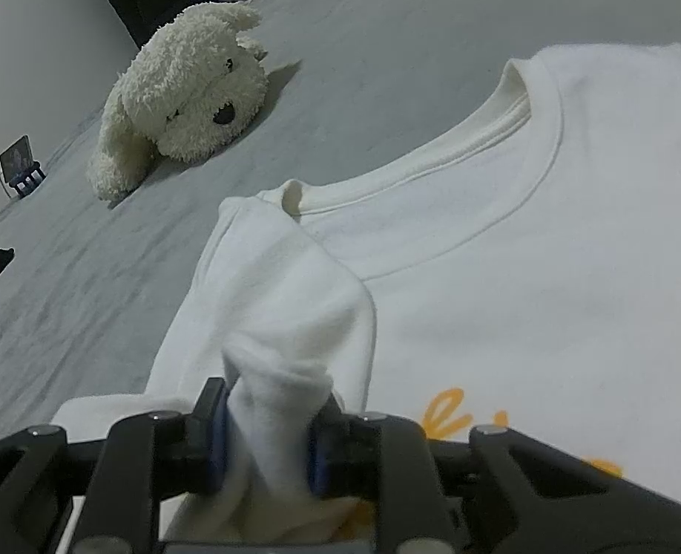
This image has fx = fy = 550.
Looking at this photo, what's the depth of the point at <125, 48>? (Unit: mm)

2236

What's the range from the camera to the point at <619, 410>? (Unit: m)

0.112

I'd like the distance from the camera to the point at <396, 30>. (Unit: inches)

16.5

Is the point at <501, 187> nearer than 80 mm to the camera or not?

no

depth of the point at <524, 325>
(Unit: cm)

14.7

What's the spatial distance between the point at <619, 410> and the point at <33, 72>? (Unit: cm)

229.4

